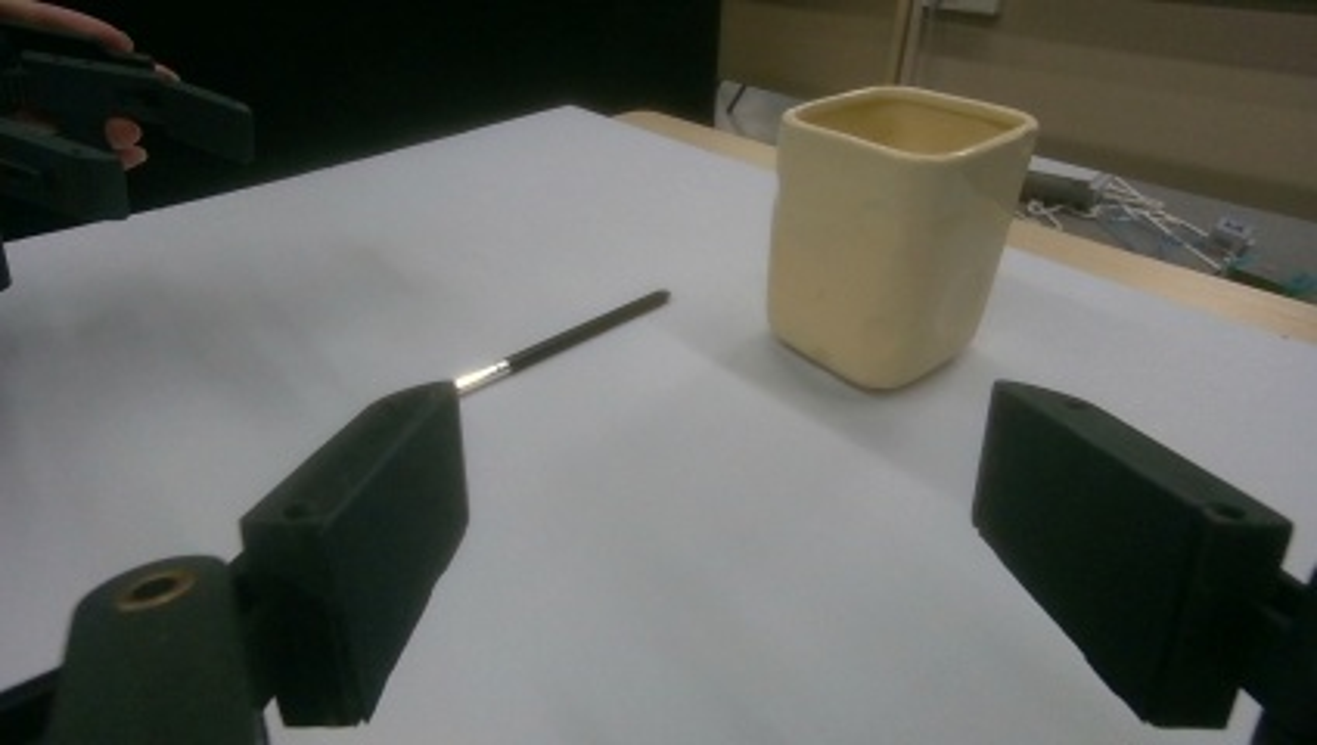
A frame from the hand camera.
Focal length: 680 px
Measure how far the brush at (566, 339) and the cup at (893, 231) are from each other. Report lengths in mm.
That's roughly 163 mm.
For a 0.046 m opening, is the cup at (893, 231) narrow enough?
no
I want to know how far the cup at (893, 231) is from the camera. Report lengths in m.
0.252 m from the camera.
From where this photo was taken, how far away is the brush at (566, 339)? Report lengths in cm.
It's 33.9 cm away.
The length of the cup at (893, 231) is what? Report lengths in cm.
Roughly 13.8 cm.
